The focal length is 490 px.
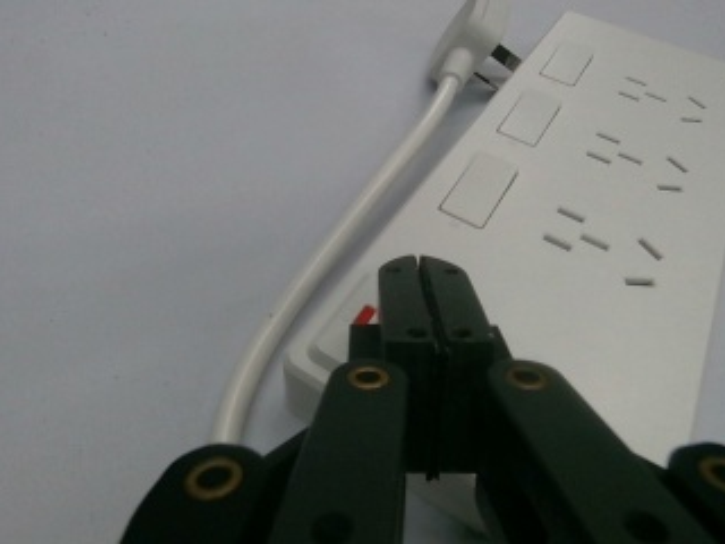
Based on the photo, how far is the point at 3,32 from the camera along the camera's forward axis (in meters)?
0.223

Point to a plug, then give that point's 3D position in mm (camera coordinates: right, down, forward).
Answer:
(474,35), at (45, -94, 194)

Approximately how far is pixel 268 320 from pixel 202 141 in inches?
3.51

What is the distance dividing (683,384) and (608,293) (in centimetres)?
2.7

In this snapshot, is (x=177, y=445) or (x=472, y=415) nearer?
(x=472, y=415)

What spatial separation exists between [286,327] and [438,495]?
2.51 inches

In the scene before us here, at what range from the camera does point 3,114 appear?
190mm

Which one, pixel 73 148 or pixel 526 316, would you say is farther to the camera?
pixel 73 148

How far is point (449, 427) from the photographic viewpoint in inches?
3.08

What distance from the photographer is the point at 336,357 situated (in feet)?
0.321

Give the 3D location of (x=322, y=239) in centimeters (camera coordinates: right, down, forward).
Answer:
(-1.3, -1.1, 16.4)

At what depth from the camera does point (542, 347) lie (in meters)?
0.116

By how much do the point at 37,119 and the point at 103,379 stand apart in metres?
0.120

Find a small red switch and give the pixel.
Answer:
(365, 313)

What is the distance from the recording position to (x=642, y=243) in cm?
13.8

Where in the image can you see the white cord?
(329, 252)

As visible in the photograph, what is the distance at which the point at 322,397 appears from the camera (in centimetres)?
6.8

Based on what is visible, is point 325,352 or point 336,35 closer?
point 325,352

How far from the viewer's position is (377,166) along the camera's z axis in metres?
0.187

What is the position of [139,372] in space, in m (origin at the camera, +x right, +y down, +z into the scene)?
(-0.060, 0.027, 0.131)
